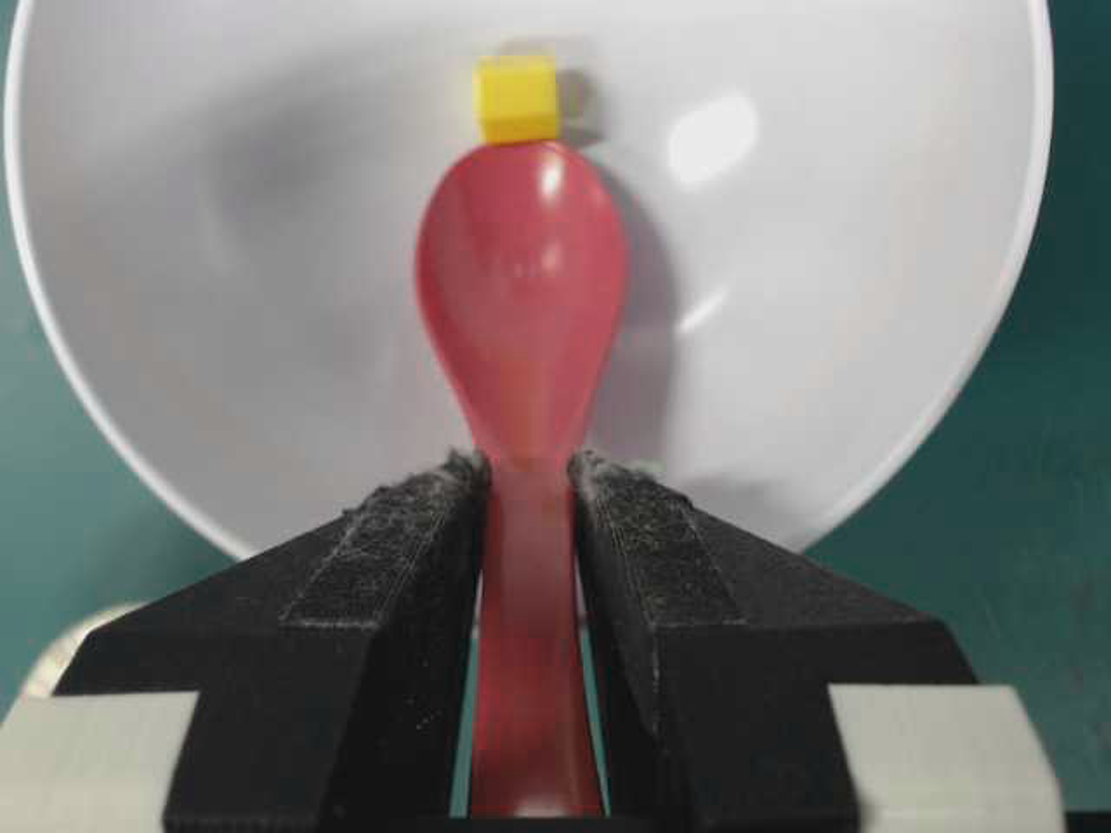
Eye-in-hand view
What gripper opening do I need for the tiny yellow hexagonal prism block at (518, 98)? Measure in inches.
0.6 inches
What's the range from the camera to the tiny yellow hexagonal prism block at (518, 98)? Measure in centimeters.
21.0 centimeters
